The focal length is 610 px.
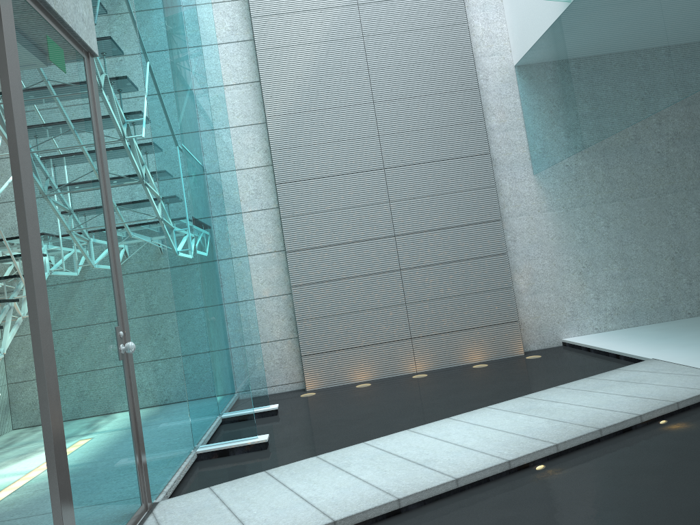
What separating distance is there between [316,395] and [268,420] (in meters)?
0.75

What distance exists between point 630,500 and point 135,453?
194 centimetres

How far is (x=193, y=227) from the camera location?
12.1ft

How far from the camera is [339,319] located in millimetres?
5393

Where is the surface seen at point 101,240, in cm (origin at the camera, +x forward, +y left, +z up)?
(255, 105, 1)

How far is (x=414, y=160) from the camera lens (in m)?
5.55

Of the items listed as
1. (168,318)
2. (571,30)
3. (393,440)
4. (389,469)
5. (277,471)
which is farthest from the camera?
(571,30)

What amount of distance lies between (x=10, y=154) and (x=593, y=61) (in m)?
3.88

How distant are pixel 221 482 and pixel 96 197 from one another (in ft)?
5.07

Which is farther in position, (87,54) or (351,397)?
(351,397)

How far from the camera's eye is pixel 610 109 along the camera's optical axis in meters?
4.22

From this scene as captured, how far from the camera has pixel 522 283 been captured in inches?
225

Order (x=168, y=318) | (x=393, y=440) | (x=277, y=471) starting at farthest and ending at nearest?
(x=168, y=318) → (x=393, y=440) → (x=277, y=471)

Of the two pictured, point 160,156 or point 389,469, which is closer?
point 389,469

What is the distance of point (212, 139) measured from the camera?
12.2 feet

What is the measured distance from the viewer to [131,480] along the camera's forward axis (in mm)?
2477

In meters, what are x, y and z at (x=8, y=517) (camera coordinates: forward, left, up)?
(2.83, 1.60, -1.29)

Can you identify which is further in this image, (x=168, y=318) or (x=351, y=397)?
(x=351, y=397)

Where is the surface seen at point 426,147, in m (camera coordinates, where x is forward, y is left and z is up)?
(5.56, -0.71, 0.86)

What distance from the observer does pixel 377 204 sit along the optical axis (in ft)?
18.0

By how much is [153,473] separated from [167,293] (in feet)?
3.57

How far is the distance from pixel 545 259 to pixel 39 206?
472 cm

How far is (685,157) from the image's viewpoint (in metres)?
5.88
